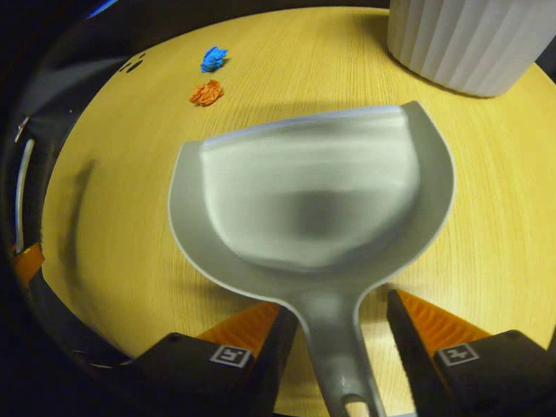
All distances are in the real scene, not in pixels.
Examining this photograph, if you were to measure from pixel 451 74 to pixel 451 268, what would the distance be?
208mm

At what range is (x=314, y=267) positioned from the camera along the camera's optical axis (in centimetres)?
14.2

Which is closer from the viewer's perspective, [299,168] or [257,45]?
[299,168]

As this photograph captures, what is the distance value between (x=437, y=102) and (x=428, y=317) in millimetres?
215

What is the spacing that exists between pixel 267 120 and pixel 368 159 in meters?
0.103

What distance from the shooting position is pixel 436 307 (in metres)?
0.093

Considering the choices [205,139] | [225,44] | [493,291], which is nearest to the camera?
[493,291]

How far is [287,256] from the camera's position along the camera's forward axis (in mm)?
151

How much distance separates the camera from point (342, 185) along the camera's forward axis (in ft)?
0.512

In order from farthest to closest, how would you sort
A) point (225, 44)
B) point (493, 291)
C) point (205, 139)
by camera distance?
point (225, 44)
point (205, 139)
point (493, 291)

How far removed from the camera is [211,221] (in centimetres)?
17.3

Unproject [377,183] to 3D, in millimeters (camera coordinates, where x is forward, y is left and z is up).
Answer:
(149, -69, 20)

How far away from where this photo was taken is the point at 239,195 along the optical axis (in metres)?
0.176

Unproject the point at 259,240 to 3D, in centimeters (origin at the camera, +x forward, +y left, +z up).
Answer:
(16.1, 1.4, -2.5)

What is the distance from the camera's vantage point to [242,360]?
0.071 metres

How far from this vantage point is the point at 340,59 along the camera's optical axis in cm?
20.5

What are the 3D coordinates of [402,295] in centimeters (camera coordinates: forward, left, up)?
(11.4, -7.0, -6.2)

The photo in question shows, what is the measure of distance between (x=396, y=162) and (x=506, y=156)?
123 millimetres

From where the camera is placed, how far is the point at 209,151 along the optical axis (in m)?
0.189

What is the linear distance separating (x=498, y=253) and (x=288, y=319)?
164 mm

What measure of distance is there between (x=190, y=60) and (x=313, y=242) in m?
0.367

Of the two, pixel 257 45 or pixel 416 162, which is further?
pixel 257 45
